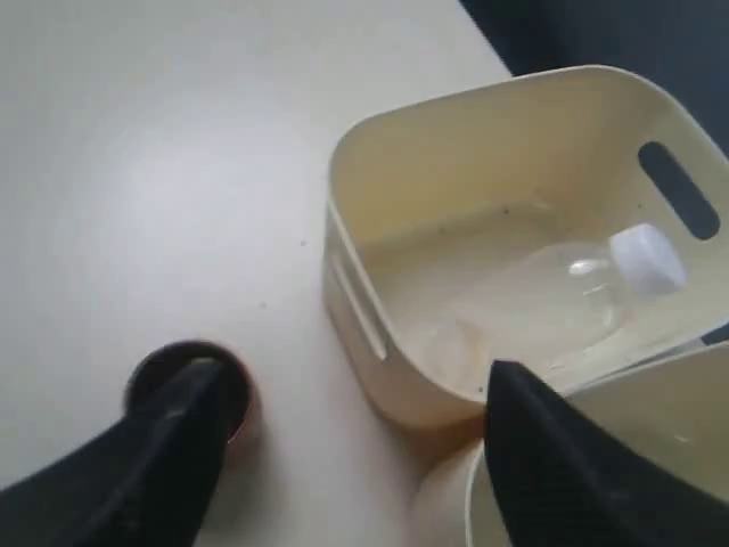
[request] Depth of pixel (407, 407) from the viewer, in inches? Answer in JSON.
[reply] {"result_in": 12.6}
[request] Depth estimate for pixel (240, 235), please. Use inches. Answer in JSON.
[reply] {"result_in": 16.8}
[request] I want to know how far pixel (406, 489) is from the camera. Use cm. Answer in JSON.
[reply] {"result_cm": 36.3}
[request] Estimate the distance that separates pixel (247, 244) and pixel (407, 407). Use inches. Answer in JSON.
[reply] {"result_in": 7.0}
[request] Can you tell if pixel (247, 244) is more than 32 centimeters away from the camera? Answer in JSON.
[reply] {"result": true}
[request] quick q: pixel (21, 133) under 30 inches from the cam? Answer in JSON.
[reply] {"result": true}
